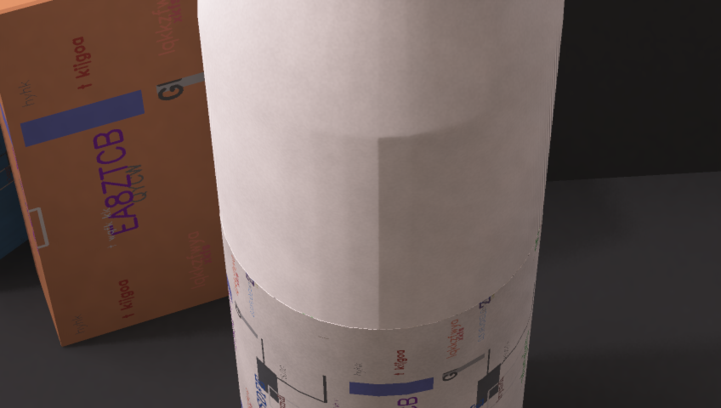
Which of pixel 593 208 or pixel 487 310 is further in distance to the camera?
pixel 593 208

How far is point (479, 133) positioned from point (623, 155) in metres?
0.280

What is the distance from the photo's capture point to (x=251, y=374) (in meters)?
0.547

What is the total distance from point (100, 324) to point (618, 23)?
20.9 centimetres

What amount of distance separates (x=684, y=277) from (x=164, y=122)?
8.12 inches

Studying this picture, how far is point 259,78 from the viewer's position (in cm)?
43.5

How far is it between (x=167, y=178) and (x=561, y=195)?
166mm

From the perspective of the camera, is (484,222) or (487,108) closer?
(487,108)

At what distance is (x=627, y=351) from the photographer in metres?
0.671

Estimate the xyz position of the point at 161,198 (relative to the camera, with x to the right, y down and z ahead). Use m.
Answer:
(-0.066, -0.002, 0.631)

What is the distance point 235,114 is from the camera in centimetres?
45.0

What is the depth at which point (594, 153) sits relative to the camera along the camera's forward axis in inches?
27.84

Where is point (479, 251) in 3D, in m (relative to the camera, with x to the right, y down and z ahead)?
(0.030, 0.012, 0.477)

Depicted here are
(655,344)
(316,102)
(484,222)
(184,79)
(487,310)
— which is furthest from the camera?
(655,344)

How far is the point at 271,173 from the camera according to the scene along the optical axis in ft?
1.492

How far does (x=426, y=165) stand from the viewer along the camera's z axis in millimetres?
440

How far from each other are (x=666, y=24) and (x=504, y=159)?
21.8 centimetres

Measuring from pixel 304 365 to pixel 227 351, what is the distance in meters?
0.162

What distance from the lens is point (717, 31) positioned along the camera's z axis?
0.658 metres

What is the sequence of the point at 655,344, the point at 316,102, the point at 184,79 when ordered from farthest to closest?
the point at 655,344
the point at 184,79
the point at 316,102

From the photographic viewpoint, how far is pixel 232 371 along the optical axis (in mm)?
668

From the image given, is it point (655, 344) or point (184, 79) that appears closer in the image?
point (184, 79)

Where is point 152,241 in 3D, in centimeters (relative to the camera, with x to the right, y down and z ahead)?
(-7.1, 1.3, 64.7)
